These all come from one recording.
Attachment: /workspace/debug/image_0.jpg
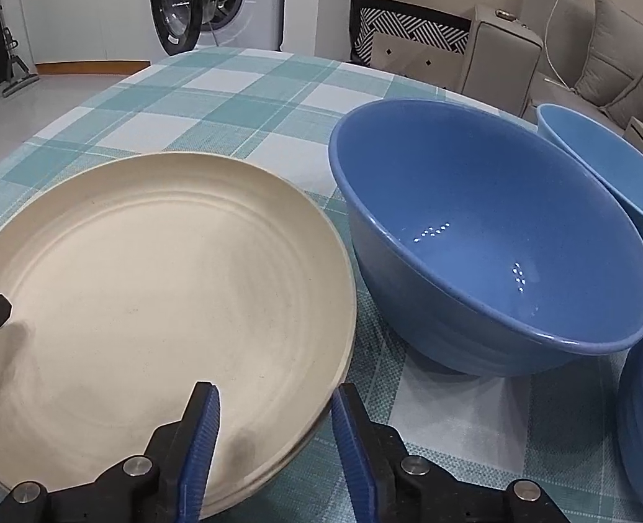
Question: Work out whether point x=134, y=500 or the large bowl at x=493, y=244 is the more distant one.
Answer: the large bowl at x=493, y=244

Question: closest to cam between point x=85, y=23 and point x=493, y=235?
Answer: point x=493, y=235

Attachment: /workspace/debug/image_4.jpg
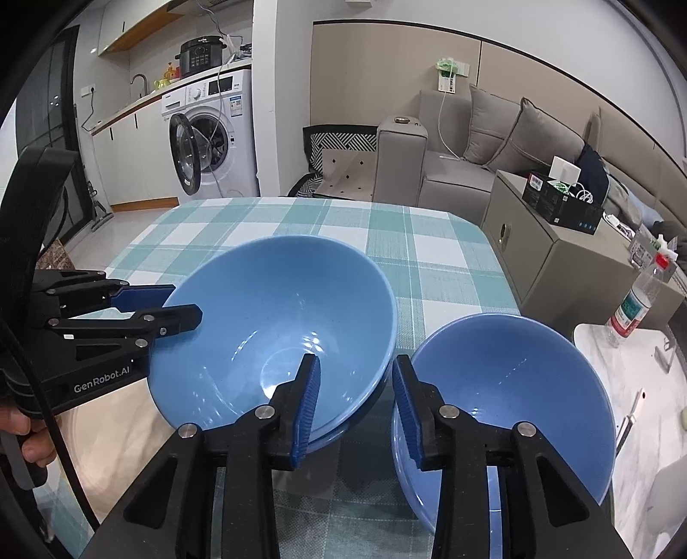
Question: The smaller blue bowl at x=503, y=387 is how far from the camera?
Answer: roughly 18.2 cm

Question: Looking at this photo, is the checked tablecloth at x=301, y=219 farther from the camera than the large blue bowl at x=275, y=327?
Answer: yes

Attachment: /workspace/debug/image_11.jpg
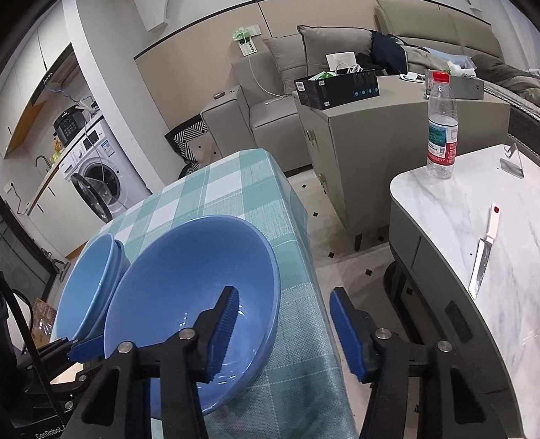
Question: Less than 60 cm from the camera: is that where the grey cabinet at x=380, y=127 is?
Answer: yes

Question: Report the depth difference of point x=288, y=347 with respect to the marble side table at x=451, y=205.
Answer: roughly -13.3 cm

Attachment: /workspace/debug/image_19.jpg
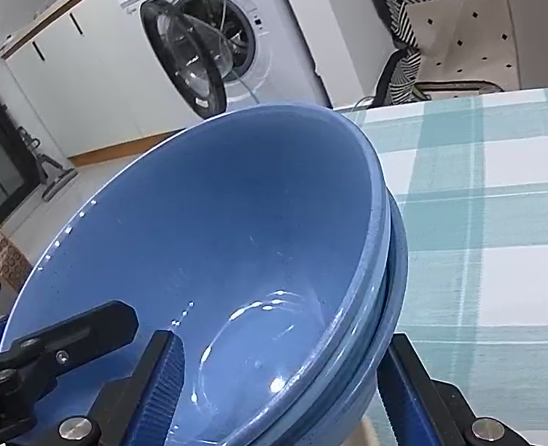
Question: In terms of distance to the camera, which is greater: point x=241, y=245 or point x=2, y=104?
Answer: point x=2, y=104

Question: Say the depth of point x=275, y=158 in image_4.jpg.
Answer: roughly 118.0 cm

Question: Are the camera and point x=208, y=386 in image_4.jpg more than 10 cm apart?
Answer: yes

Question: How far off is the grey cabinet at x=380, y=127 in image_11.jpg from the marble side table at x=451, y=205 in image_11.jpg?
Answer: roughly 22.5 cm

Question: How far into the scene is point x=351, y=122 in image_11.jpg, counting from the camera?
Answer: roughly 40.0 cm

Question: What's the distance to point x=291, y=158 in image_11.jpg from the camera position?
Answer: roughly 109.1 cm

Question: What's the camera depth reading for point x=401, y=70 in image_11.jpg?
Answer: roughly 78.2 cm

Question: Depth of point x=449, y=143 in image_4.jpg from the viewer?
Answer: roughly 128.1 cm

